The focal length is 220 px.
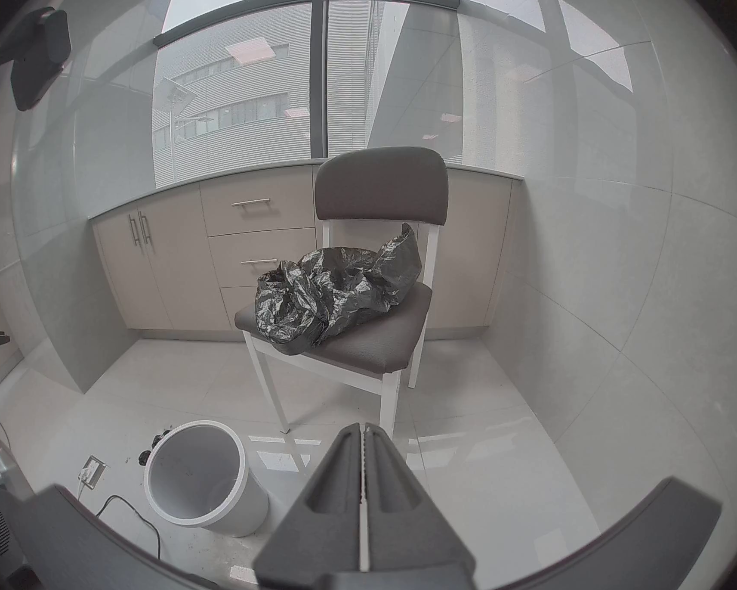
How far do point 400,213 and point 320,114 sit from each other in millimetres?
853

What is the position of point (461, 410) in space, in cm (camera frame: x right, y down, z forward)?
(34.1, 40.9, 71.0)

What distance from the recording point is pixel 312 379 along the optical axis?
0.85m

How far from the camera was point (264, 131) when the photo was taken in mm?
1037

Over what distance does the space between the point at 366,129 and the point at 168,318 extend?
4.743 ft

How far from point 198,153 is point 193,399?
1.38 meters

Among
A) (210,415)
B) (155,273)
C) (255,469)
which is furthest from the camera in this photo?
(155,273)

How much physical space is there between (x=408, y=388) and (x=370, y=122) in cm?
131.8

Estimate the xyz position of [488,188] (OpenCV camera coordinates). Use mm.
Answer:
(459, -406, 751)

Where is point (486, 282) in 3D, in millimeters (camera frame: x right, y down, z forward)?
(516, -58, 915)

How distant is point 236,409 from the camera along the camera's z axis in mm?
673

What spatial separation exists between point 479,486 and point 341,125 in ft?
5.32

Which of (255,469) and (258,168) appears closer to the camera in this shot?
(255,469)

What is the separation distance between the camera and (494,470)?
49.4 centimetres

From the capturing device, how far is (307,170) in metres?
0.69

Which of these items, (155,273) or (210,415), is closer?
(210,415)

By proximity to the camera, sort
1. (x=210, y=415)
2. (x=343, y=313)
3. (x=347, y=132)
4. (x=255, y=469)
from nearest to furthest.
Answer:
(x=343, y=313) → (x=255, y=469) → (x=210, y=415) → (x=347, y=132)

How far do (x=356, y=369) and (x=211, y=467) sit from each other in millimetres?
490

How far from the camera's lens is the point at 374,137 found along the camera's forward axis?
1.08m

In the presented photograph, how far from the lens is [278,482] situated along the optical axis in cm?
46.2

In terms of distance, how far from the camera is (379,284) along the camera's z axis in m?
0.43

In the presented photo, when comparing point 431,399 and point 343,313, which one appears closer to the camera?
point 343,313

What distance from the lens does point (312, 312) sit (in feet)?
1.14
